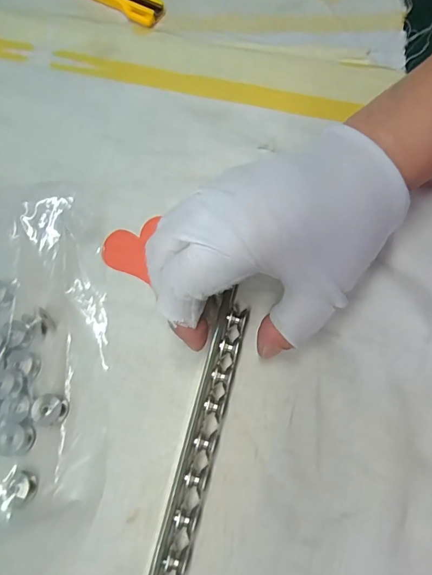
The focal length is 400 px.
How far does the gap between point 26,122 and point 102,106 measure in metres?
0.051

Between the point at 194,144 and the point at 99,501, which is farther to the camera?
the point at 194,144

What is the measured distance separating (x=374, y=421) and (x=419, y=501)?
1.53 inches

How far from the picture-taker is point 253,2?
296mm

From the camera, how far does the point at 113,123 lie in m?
0.273

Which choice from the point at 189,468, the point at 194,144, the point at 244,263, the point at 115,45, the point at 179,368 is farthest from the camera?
the point at 115,45

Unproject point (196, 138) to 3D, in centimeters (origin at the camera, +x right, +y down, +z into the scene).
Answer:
(-1.2, -9.7, 26.1)

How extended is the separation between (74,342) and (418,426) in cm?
18.4

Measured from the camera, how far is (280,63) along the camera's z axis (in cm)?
27.6

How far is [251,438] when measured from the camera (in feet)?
0.669

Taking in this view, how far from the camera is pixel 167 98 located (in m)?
0.277

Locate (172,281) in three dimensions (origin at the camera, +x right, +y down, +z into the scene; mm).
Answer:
(-18, -3, 174)

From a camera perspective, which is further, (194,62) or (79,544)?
(194,62)

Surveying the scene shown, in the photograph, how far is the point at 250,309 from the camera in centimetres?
22.5

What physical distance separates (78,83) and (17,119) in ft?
0.158

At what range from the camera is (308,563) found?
184 millimetres

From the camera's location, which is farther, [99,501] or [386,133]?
[99,501]

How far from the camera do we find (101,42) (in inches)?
11.70

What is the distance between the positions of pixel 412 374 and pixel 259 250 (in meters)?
0.106

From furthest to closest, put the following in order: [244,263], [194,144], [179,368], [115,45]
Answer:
[115,45] → [194,144] → [179,368] → [244,263]

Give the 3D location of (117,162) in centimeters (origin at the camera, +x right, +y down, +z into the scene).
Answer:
(-6.2, -8.0, 26.1)

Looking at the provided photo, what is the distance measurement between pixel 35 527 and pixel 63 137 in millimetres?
224

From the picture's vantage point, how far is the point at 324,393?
0.674ft
